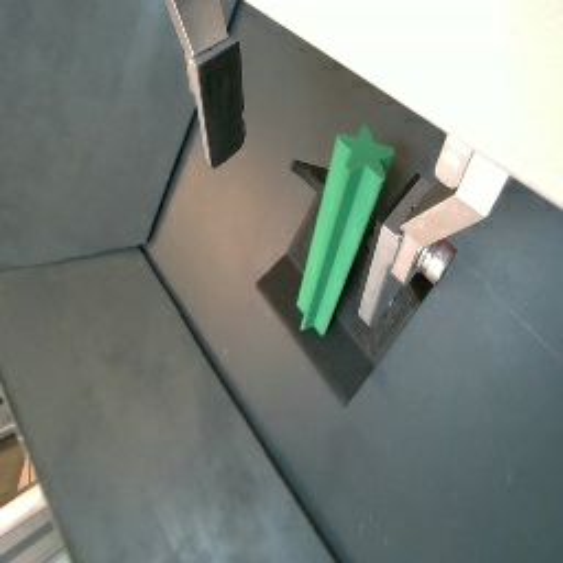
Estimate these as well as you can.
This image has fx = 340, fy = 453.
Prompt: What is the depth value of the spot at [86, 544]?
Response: 357 millimetres

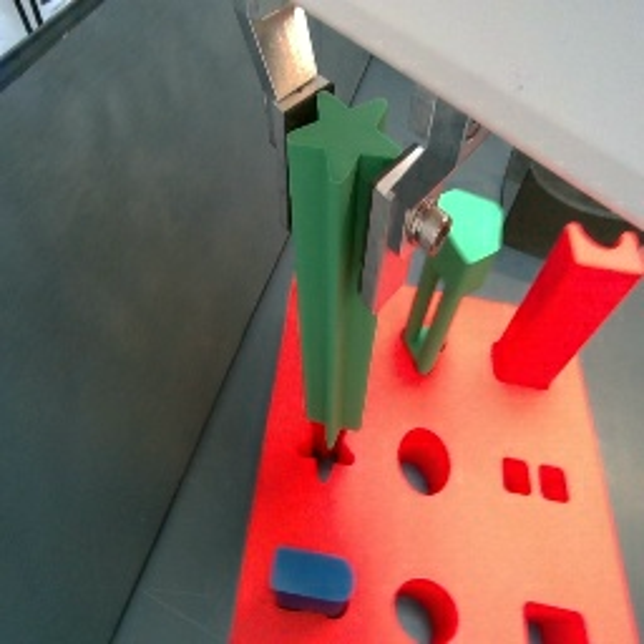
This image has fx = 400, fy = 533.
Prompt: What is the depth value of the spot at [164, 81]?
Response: 319 millimetres

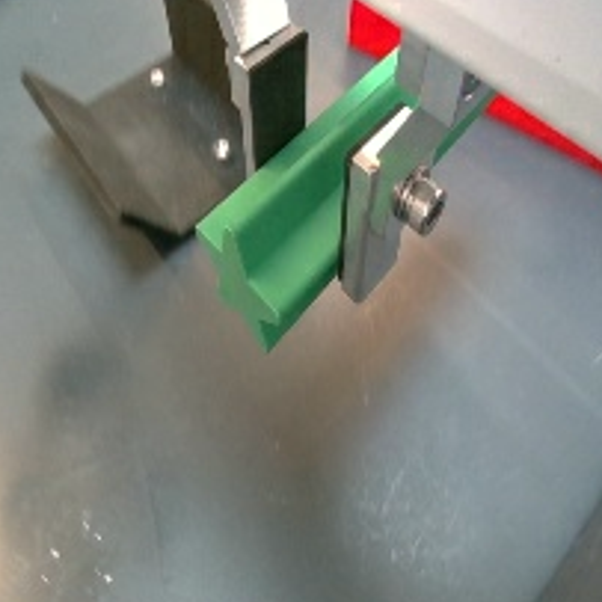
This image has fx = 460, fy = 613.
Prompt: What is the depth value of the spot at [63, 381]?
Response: 218 millimetres

